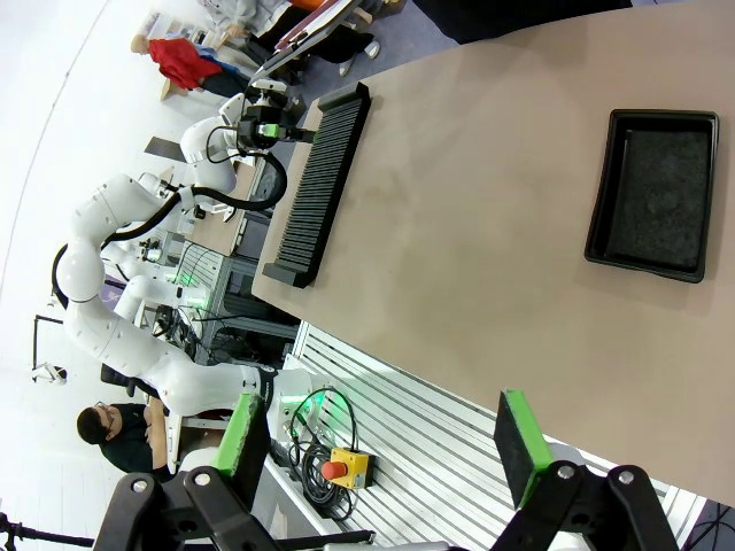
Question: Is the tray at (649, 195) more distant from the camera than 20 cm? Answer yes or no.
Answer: Yes.

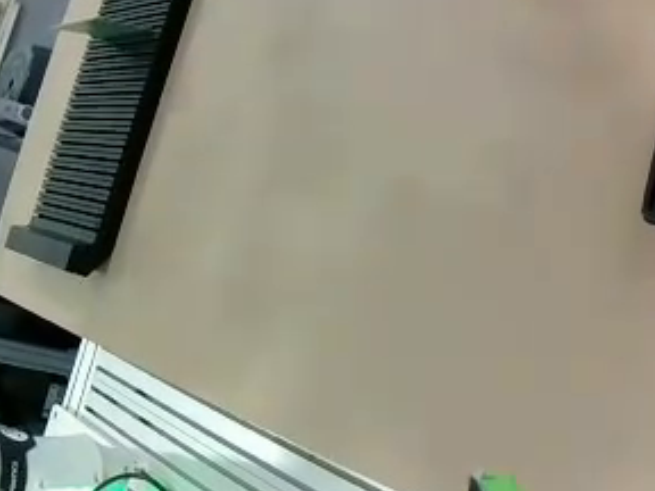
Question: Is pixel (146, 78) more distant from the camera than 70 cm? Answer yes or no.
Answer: Yes.

